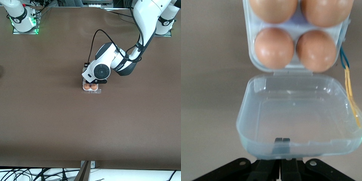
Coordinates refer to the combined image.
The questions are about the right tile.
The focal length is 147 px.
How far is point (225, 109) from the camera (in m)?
0.252
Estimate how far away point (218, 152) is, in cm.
33.2
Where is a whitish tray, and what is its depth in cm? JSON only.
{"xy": [297, 23], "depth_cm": 13.9}
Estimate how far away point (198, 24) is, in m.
0.165
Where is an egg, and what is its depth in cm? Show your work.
Pixel: (274, 48)
Edge pixels: (274, 28), (274, 68)
Apparent span = 68 − 28 = 40 px
Real span ≈ 3.7 cm
Distance from the camera = focal length × real span ÷ apparent span = 147 × 3.7 ÷ 40 = 13.6 cm
